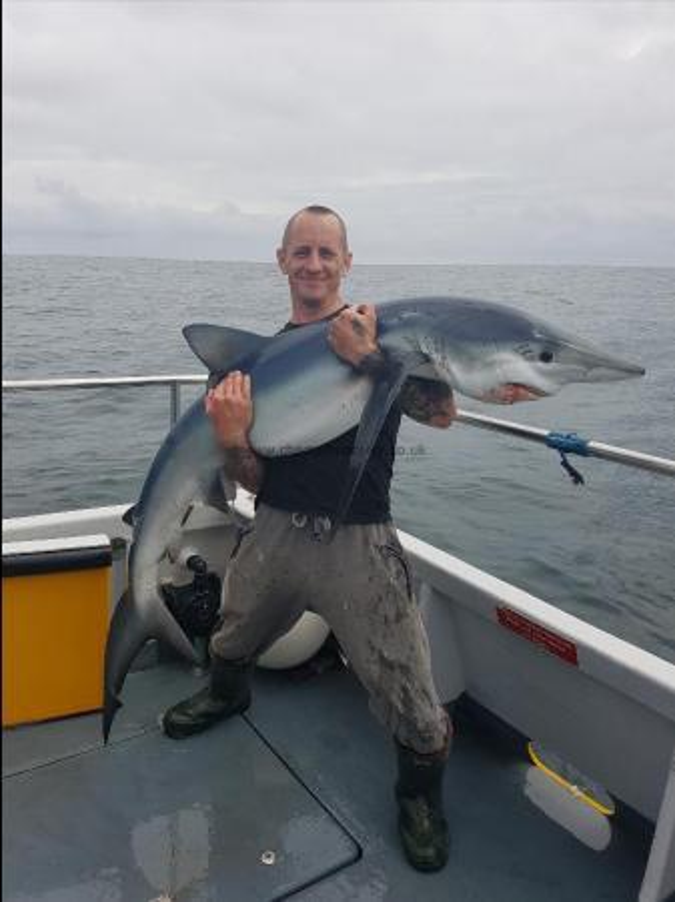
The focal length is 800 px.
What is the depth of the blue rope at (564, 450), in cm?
293.7
